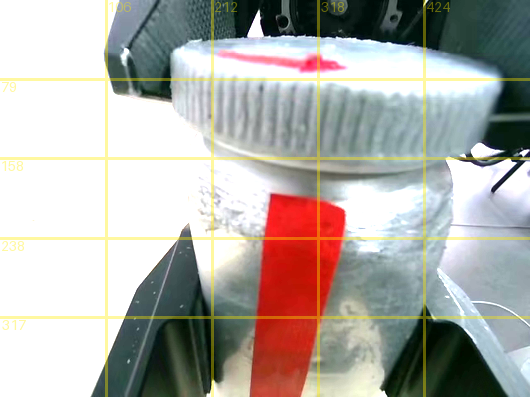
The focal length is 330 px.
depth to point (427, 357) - 0.062 m
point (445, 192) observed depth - 0.058 m
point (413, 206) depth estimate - 0.055 m
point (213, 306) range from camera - 0.061 m
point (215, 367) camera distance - 0.069 m
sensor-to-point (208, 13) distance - 0.065 m
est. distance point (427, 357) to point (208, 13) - 0.081 m
